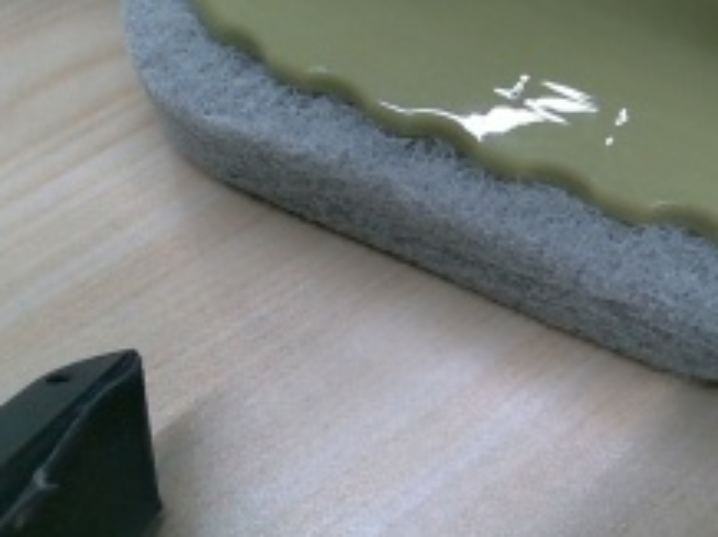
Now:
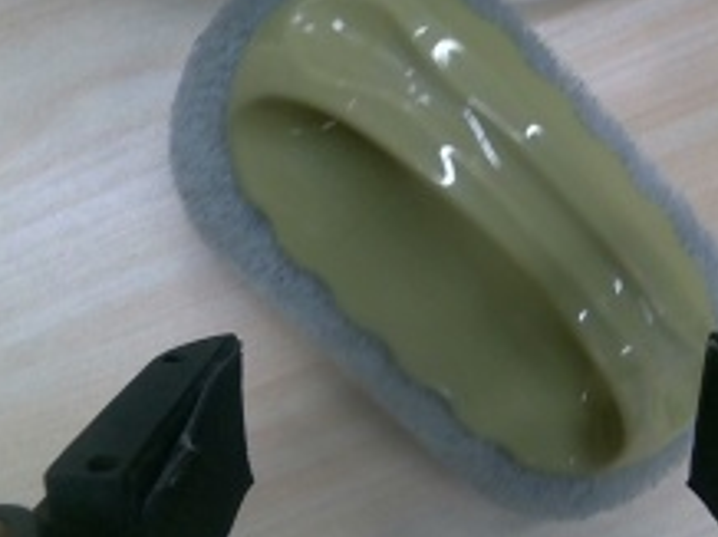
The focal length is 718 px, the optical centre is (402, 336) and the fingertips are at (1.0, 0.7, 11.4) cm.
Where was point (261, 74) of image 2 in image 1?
out of view
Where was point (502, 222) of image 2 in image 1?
out of view
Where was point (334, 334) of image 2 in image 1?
[375, 150]
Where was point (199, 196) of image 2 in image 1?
[167, 60]
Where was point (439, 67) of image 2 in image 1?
out of view
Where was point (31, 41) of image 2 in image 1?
out of view
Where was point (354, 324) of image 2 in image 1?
[395, 126]
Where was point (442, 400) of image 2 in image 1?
[573, 182]
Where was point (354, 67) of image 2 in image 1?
out of view
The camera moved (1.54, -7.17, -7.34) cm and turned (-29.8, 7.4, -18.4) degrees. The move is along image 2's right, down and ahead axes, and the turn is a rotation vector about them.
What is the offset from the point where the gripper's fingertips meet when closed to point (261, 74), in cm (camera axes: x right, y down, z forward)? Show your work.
In image 1: out of view, so can't triangulate
Estimated depth ≈ 12.3 cm
Right of the camera = (x - centre x) * depth / focal length = (261 - 402) * 12.3 / 718 = -2.4 cm
Down from the camera = (y - centre y) * depth / focal length = (74 - 336) * 12.3 / 718 = -4.5 cm
From the fingertips = (right, down, depth) - fingertips = (-2.4, -4.5, 12.3) - (1.0, 0.7, 11.4) = (-3.4, -5.2, 0.9) cm
Would the fingertips close on that exact spot? no
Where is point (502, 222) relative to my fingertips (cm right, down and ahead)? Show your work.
In image 1: out of view, so can't triangulate
Estimated depth ≈ 12.5 cm
Right of the camera = (x - centre x) * depth / focal length = (502 - 402) * 12.5 / 718 = 1.7 cm
Down from the camera = (y - centre y) * depth / focal length = (222 - 336) * 12.5 / 718 = -2.0 cm
From the fingertips = (right, down, depth) - fingertips = (1.7, -2.0, 12.5) - (1.0, 0.7, 11.4) = (0.7, -2.7, 1.1) cm
Would the fingertips close on that exact spot? no
